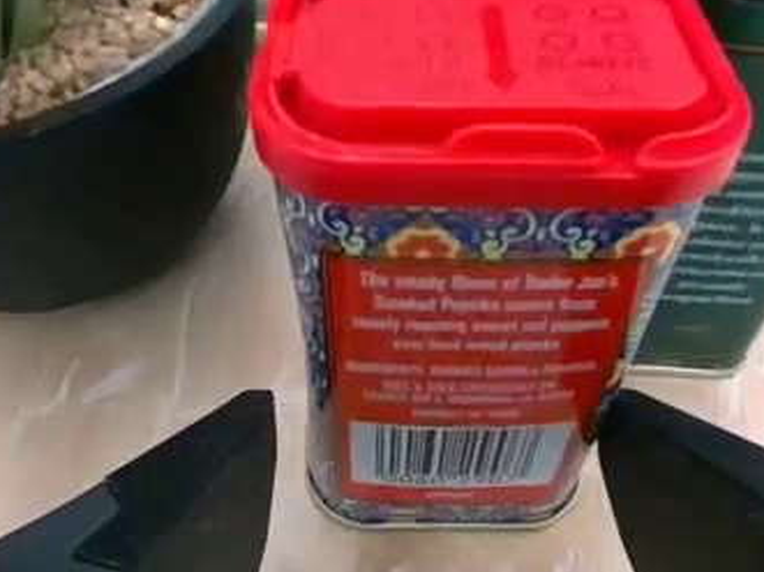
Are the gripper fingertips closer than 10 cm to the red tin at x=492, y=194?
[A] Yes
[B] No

[A]

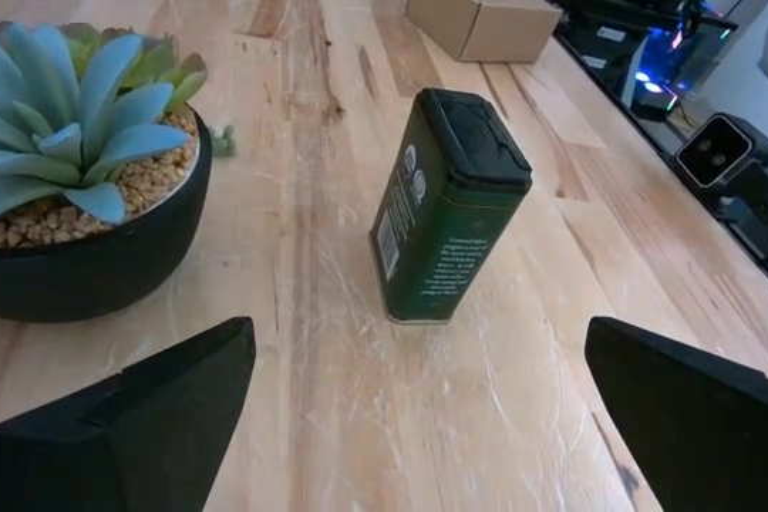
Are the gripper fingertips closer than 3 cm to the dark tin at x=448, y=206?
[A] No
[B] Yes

[A]

